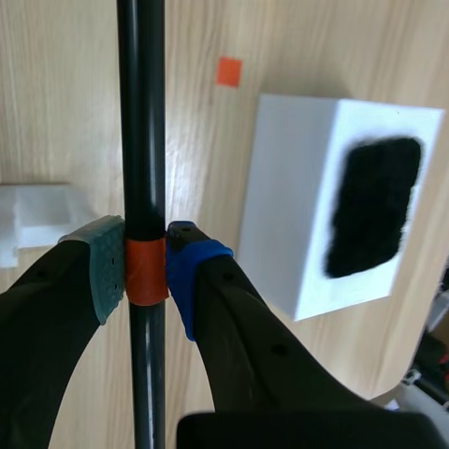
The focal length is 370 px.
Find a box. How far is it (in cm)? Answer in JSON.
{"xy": [304, 136], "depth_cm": 23.8}
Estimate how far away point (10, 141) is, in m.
0.215
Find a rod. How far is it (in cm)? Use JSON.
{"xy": [140, 18], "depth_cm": 9.5}
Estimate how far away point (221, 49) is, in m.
0.252
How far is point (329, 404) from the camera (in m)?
0.056
